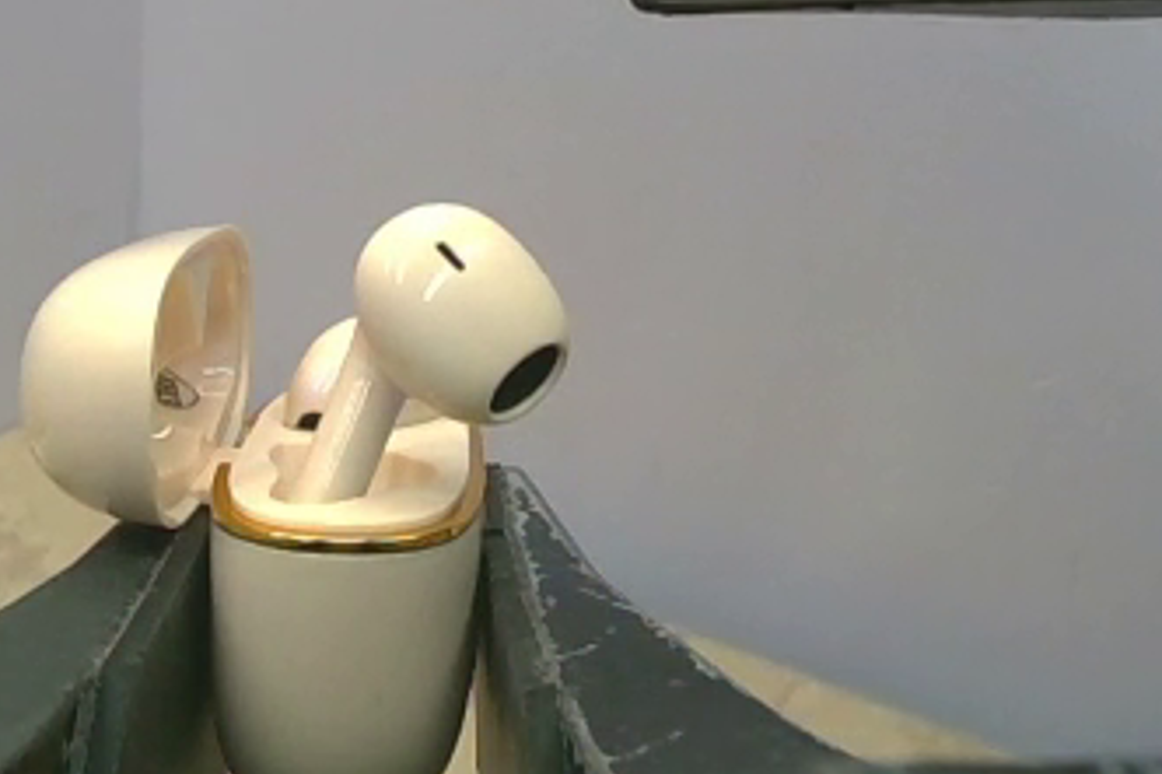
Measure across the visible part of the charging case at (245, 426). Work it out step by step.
True size ≈ 5.0 cm
Endpoints: (134, 247), (450, 756)
Apparent size = √((450 − 134)² + (756 − 247)²) = 599 px
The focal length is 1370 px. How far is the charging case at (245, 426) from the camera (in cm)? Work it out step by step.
Depth = focal length × true size ÷ apparent size = 1370 × 5.0 ÷ 599 = 11.4 cm
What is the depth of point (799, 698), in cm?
68.3
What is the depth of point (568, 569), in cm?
11.3
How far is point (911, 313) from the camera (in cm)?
67.7
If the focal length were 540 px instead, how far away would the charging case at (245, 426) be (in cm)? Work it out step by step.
Depth = focal length × true size ÷ apparent size = 540 × 5.0 ÷ 599 = 4.5 cm
